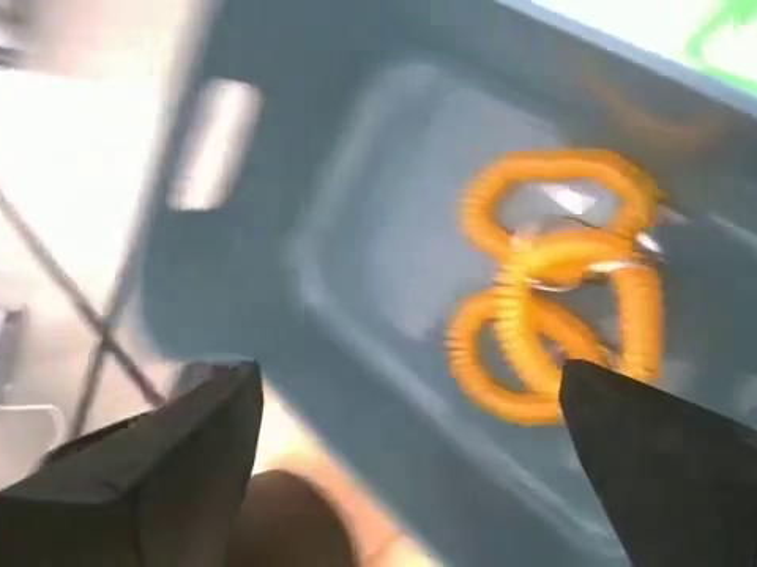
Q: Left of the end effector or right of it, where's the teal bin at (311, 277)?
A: Left, as far as I can tell.
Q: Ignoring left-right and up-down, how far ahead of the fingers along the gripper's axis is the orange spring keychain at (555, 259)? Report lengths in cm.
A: Roughly 5.2 cm ahead of the tips.
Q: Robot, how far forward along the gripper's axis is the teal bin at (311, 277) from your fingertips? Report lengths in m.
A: Roughly 0.110 m ahead of the tips.
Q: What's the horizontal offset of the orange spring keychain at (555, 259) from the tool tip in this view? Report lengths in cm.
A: 4.9 cm right, more or less.
